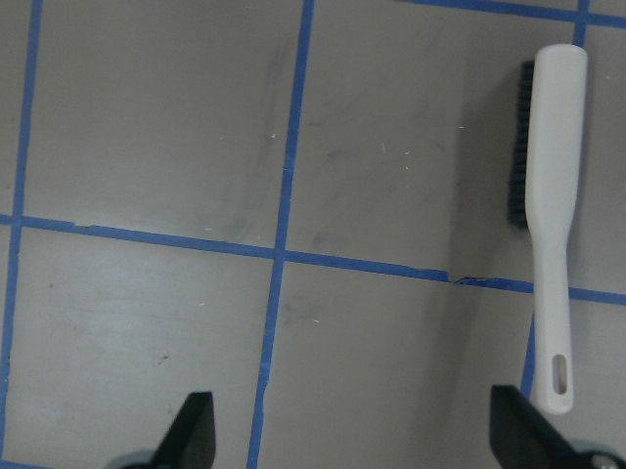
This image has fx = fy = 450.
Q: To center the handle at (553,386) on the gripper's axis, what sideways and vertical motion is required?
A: right: 0.157 meters, down: 0.066 meters
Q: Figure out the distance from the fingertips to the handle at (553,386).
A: 0.233 meters
